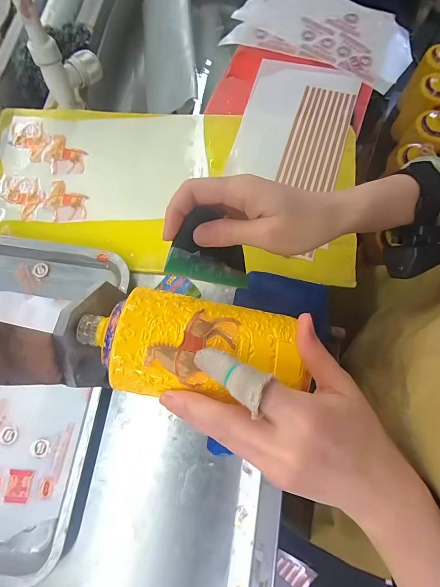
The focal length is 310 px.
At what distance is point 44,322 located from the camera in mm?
377

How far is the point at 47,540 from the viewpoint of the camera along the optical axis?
0.320 m

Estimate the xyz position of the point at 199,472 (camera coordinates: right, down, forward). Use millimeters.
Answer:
(-22, 189, 330)

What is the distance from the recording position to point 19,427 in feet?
1.153

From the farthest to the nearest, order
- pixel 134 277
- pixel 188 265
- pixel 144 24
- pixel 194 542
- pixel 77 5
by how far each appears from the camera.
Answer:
pixel 144 24, pixel 77 5, pixel 134 277, pixel 194 542, pixel 188 265

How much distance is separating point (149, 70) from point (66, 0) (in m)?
0.157

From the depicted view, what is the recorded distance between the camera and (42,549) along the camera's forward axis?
31.7cm

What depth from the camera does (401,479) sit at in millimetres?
199

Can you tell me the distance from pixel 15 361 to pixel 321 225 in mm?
240

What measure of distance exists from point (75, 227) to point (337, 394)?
14.90 inches

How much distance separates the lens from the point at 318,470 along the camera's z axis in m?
0.187

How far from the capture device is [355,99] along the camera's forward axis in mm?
435

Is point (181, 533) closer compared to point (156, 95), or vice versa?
point (181, 533)

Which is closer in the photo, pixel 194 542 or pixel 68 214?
pixel 194 542

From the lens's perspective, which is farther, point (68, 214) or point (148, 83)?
point (148, 83)

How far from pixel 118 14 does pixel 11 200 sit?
42.1cm

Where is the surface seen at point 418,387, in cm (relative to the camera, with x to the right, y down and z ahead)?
(15.1, 7.1, 23.3)

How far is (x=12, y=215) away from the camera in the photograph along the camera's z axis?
1.401 ft

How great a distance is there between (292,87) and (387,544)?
0.541 metres

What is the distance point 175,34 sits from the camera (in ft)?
1.842

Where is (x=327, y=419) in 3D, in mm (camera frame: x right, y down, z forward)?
(66, 77, 190)

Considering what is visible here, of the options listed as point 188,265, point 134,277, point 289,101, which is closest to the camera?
point 188,265

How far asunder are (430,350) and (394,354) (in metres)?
0.069
